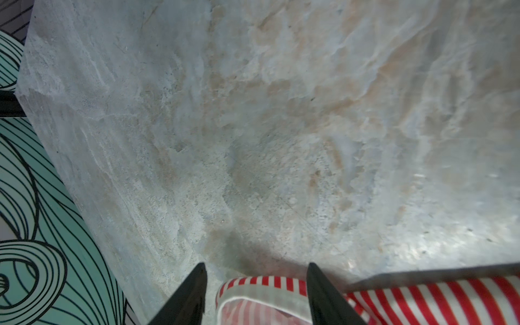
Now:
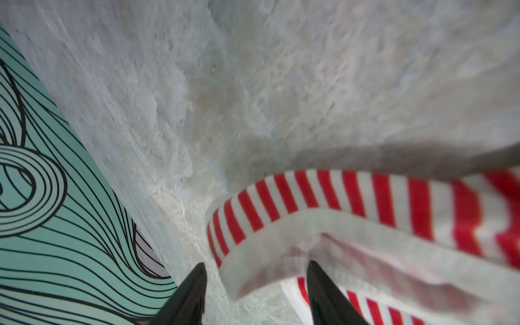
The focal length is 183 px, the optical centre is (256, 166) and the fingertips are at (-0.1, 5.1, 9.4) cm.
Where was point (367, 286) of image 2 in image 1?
out of view
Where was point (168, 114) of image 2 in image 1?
[186, 234]
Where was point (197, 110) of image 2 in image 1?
[209, 237]
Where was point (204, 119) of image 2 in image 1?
[213, 243]
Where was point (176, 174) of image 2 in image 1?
[185, 271]
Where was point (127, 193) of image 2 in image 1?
[130, 280]
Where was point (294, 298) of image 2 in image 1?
out of view
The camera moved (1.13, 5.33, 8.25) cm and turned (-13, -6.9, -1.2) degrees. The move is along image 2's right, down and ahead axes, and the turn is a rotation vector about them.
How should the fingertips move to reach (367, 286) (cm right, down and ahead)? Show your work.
In image 1: out of view, so can't triangulate
Estimated depth ≈ 8.1 cm
Right of the camera ≈ 4.9 cm
Down from the camera ≈ 5.0 cm
From the fingertips = (right, down, depth) - fingertips = (4.9, 5.0, 8.1) - (-0.1, 5.1, 9.4) = (5.0, -0.1, -1.3) cm
Between the fingers? maybe
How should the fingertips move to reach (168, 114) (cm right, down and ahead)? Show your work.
In image 1: (186, 234)
Lens distortion: small, but non-square pixels can throw off triangulation
Estimated depth ≈ 12.5 cm
Right of the camera ≈ -6.1 cm
Down from the camera ≈ -3.3 cm
From the fingertips = (right, down, depth) - fingertips = (-6.1, -3.3, 12.5) - (-0.1, 5.1, 9.4) = (-6.0, -8.4, 3.1) cm
Between the fingers? no
